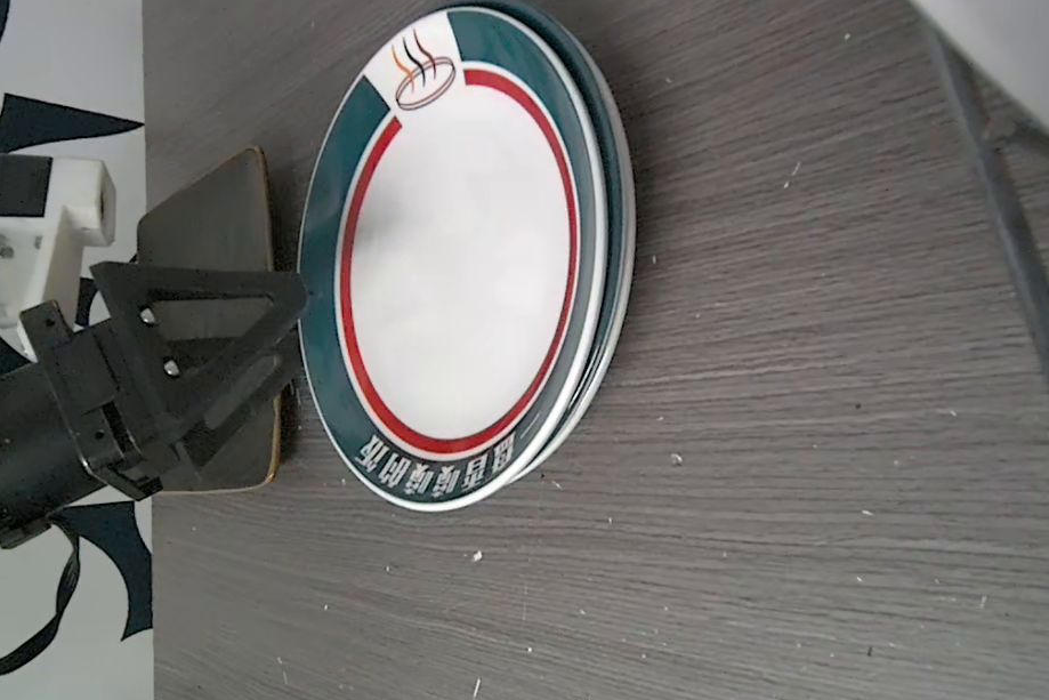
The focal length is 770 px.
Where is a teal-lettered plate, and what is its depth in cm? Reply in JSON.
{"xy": [454, 239], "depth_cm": 36.3}
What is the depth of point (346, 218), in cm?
40.6
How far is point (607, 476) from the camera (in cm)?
31.0
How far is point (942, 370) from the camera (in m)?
0.22
